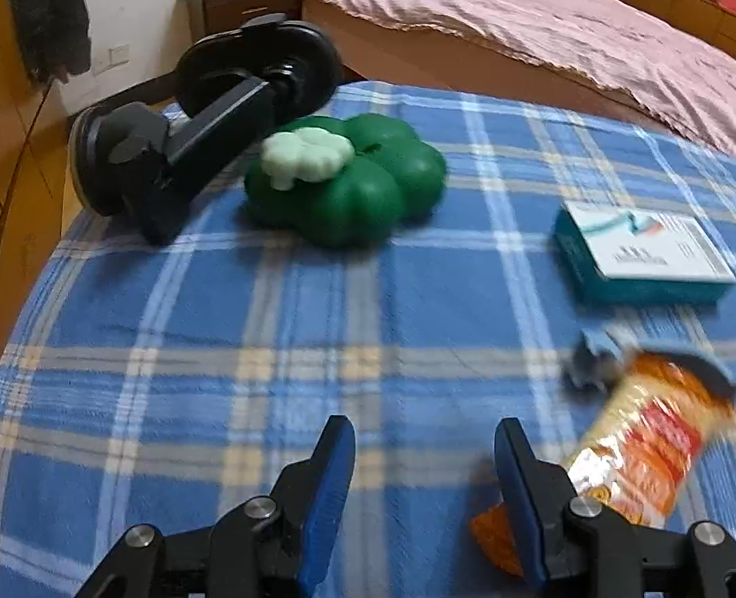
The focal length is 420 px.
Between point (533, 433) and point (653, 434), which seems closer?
point (653, 434)

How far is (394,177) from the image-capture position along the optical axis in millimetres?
181

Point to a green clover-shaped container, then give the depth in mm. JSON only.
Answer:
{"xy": [353, 189], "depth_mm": 169}

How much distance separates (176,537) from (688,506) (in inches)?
6.19

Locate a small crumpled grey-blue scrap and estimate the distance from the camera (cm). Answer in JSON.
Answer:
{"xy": [594, 360], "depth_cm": 12.8}

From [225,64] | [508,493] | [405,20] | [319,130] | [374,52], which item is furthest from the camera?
[374,52]

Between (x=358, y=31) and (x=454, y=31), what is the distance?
43.1 centimetres

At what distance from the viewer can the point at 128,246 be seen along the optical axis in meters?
0.19

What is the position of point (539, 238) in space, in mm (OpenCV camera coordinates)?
(81, -30, 189)

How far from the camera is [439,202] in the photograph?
8.05 inches

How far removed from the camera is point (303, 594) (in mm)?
64

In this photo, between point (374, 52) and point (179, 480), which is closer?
point (179, 480)

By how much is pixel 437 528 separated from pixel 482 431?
0.04 m

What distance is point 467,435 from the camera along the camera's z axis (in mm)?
128

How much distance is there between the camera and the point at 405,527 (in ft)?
0.36

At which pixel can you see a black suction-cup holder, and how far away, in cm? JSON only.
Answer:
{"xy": [196, 127], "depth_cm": 17.9}

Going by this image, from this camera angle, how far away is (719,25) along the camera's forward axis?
160.8 cm

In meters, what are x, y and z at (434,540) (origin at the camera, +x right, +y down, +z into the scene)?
(0.017, 0.069, 0.106)

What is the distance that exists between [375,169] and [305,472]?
0.13 meters

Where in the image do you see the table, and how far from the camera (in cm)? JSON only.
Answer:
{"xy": [299, 347], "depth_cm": 15.1}

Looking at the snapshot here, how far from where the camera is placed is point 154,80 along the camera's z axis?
1555 millimetres

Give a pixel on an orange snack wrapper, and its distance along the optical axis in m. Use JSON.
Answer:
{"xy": [649, 443], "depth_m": 0.101}
